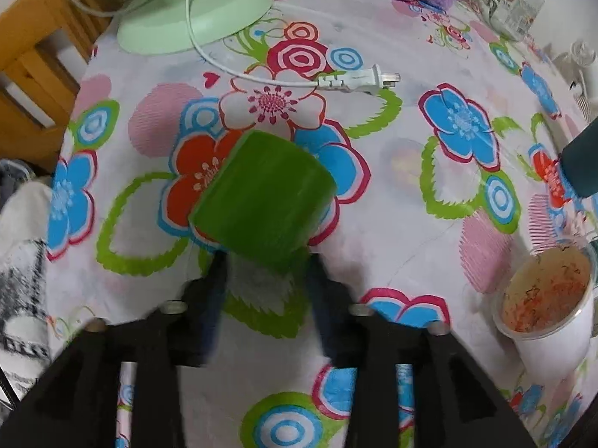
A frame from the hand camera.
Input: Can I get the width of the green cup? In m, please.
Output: 0.049 metres.
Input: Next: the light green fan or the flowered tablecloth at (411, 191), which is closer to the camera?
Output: The flowered tablecloth.
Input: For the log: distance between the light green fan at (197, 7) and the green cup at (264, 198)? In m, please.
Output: 0.202 metres.
